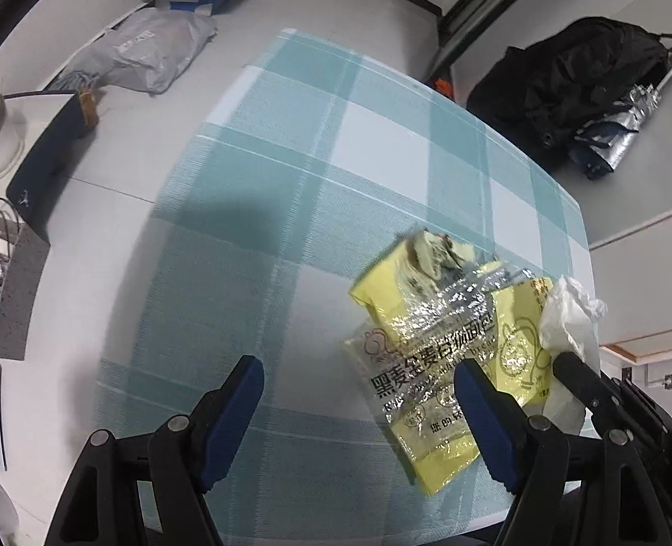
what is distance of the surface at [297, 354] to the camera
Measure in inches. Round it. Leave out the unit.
6
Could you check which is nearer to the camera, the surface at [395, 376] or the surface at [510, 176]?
surface at [395, 376]
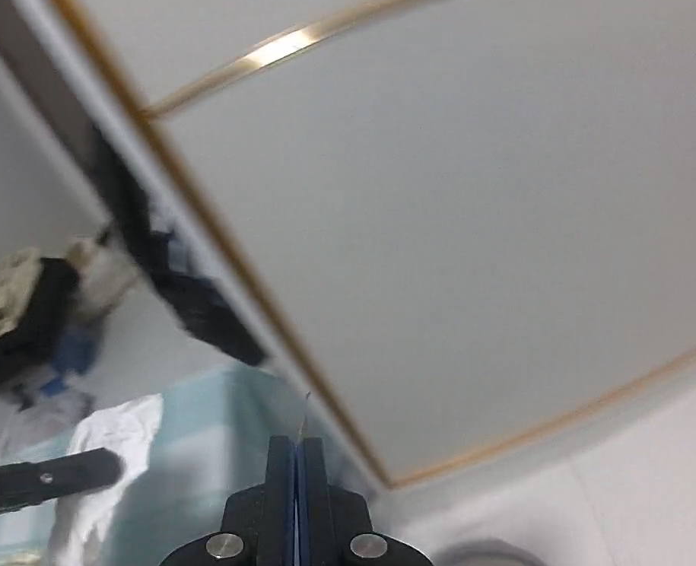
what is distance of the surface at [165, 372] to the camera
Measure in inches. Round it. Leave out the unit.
50
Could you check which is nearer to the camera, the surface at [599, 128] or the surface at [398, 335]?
surface at [599, 128]
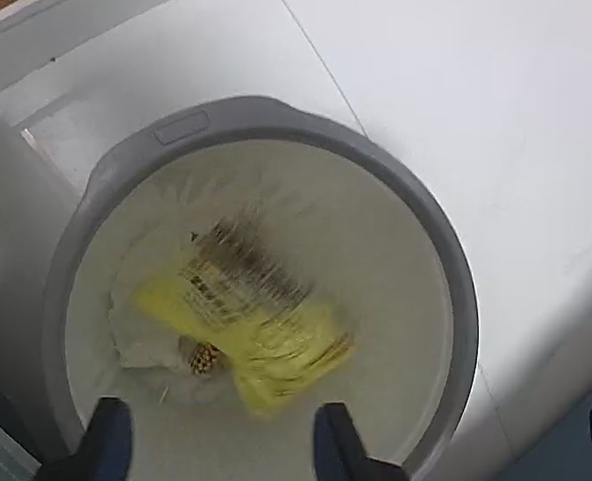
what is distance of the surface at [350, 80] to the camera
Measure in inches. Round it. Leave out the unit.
20
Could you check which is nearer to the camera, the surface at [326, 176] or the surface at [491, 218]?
surface at [326, 176]
